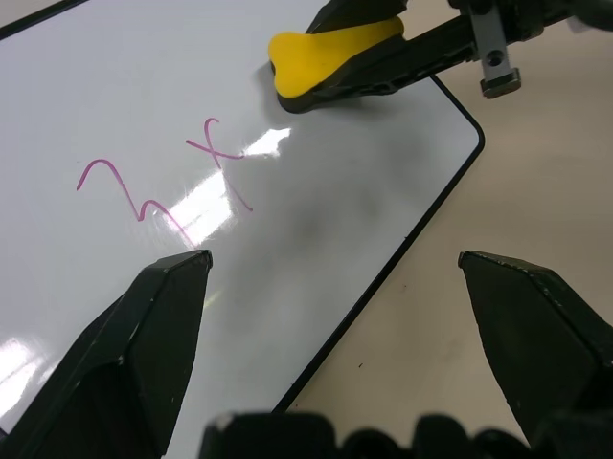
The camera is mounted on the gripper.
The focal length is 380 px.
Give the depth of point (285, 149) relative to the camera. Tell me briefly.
Looks like 7.7 inches.
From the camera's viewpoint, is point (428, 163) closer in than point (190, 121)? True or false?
False.
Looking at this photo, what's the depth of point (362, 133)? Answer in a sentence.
It's roughly 8.5 inches from the lens.
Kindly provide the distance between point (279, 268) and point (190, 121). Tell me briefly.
Just about 3.2 inches.
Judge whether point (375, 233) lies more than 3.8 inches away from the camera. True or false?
True.
